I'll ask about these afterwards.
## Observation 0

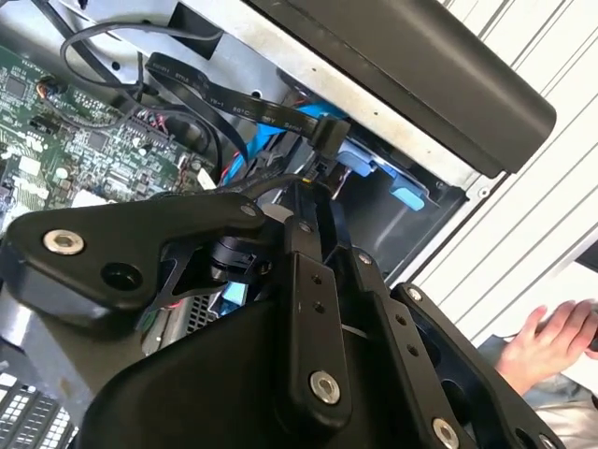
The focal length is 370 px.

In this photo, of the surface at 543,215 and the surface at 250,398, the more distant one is the surface at 543,215.
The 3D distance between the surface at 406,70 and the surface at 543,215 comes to 32.2cm.
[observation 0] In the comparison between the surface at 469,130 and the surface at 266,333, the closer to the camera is the surface at 266,333.
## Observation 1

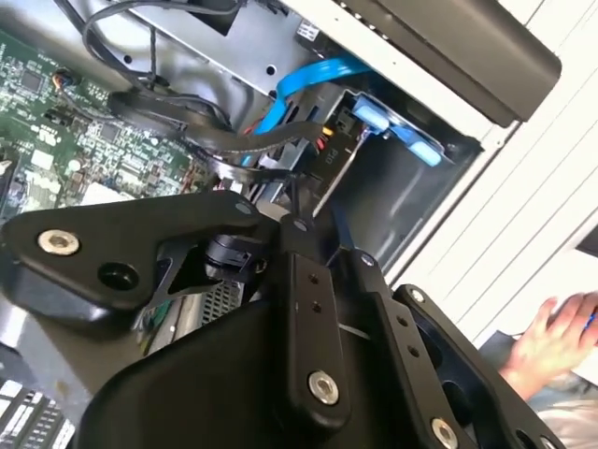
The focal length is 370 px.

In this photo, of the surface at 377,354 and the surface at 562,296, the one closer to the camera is the surface at 377,354.
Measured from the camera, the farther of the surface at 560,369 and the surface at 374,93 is the surface at 560,369.
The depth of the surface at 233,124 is 30.5cm.
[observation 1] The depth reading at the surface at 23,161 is 28.6cm.
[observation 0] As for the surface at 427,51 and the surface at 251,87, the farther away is the surface at 251,87.
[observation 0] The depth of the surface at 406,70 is 13.3cm.
